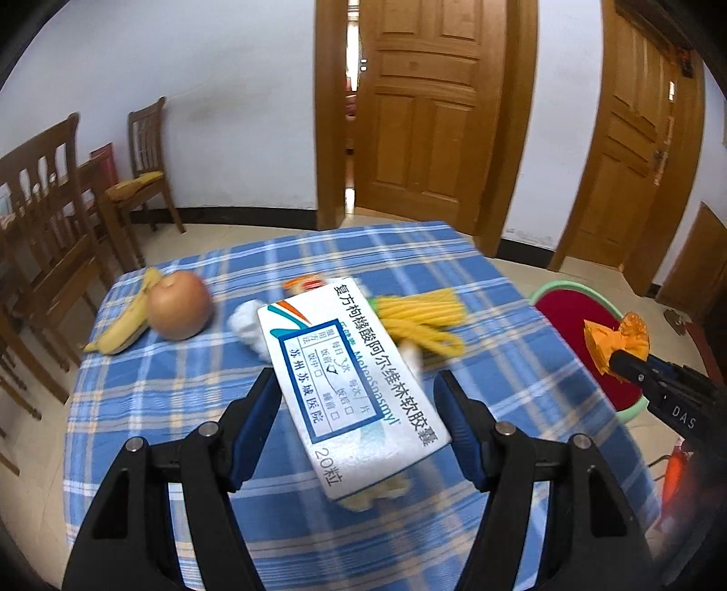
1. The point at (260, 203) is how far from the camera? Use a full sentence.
Measured from the camera, the point at (260, 203) is 147.3 cm away.
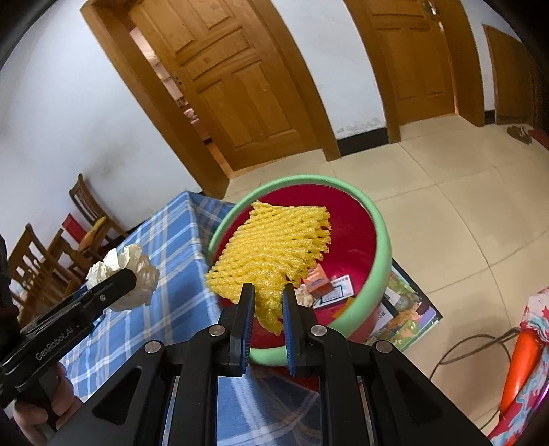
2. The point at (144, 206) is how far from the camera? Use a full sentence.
Measured from the camera, the point at (144, 206) is 161.2 cm away.
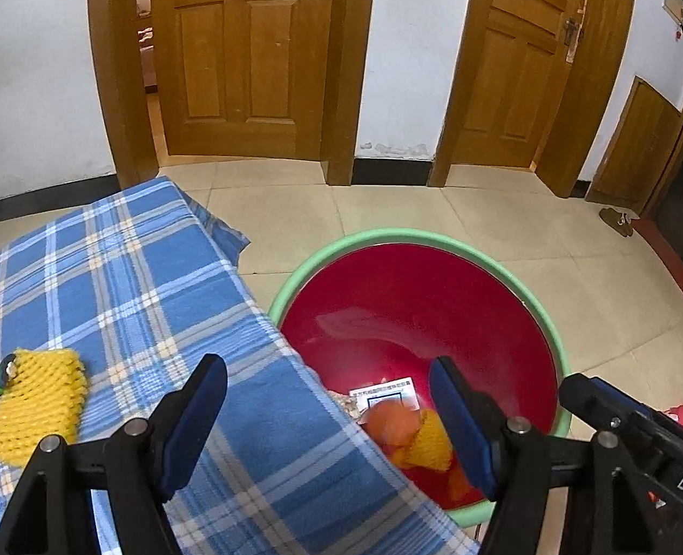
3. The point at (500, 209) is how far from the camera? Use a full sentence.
Measured from the camera, the point at (500, 209) is 138.4 cm away.
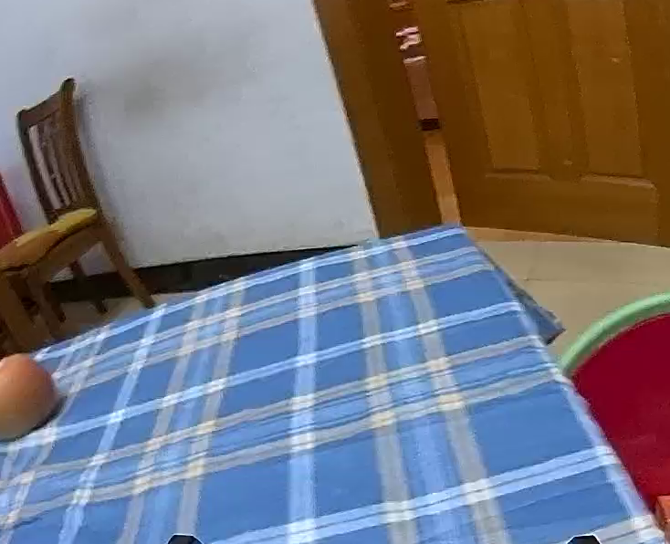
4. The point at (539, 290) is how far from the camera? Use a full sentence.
Measured from the camera, the point at (539, 290) is 141.2 cm away.
